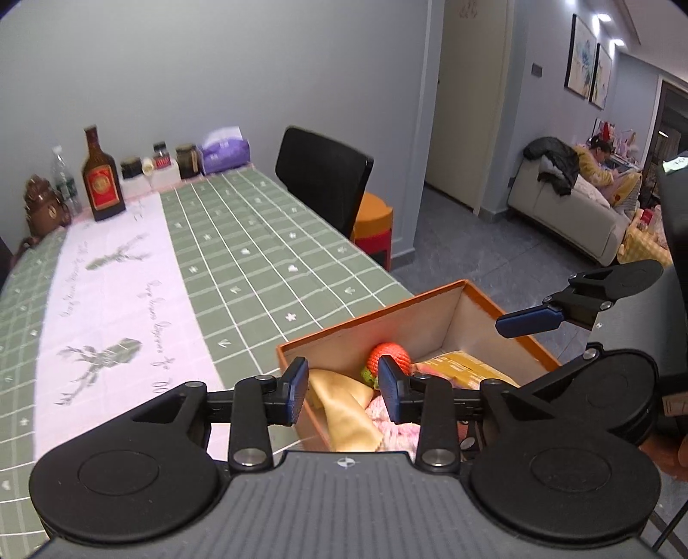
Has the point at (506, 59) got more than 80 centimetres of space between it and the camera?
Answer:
Yes.
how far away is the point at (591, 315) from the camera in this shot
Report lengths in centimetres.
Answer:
13.6 centimetres or so.
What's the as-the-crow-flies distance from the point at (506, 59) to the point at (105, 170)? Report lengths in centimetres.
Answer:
Roughly 234.2 centimetres in a straight line.
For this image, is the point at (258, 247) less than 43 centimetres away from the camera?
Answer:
No.
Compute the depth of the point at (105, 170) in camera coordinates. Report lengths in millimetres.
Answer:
It's about 592 millimetres away.
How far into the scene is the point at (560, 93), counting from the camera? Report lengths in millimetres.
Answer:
The point at (560, 93) sits about 1908 millimetres away.
